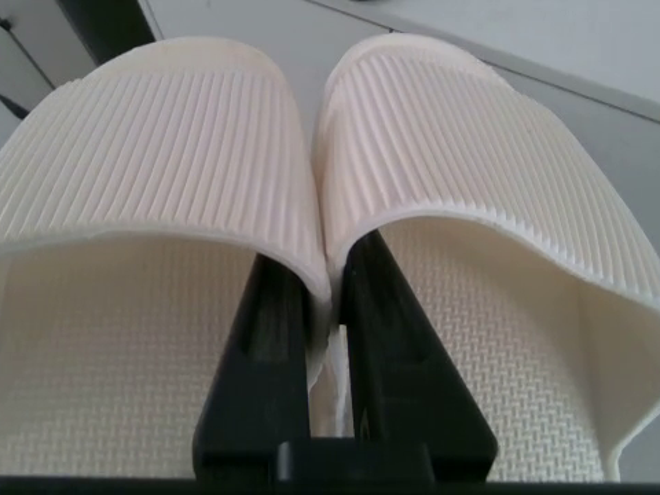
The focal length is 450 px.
**Quick one: point x=300, y=32 or point x=73, y=371, which is farther out from the camera? Use a full sentence.**
Comparing point x=300, y=32 and point x=73, y=371, the more distant object is point x=300, y=32.

**Camera-to-point x=65, y=278 range? Use a full sentence.**
From where the picture was taken, point x=65, y=278 is about 13.5 cm away.

**Report the depth value at point x=283, y=154. Tell me briefly.**
The distance from the camera to point x=283, y=154 is 11.8 cm.

**Tell me the distance between the camera and point x=637, y=72. Tell me briefly.**
By my estimate, point x=637, y=72 is 26.9 cm from the camera.

**Tell me the distance between the camera and point x=530, y=25. Tell me briefly.**
Measured from the camera, point x=530, y=25 is 28.6 cm away.

**Find out if point x=131, y=312 is farther than 8 cm from the camera**
yes

**What's the straight distance from point x=300, y=32 over to point x=530, y=25? Tell me briefly.**
Point x=300, y=32 and point x=530, y=25 sit about 17.4 cm from each other.

